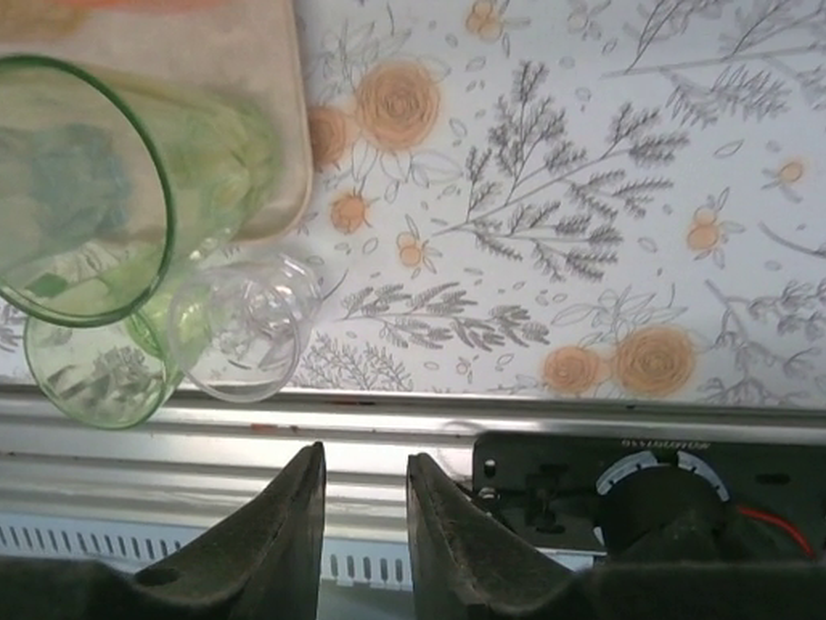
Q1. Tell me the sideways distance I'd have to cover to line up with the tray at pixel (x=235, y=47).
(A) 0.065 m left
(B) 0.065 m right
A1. A

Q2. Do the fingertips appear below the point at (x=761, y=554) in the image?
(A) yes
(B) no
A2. B

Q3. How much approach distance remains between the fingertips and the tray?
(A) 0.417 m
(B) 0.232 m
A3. B

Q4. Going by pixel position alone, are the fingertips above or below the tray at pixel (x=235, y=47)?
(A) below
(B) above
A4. A

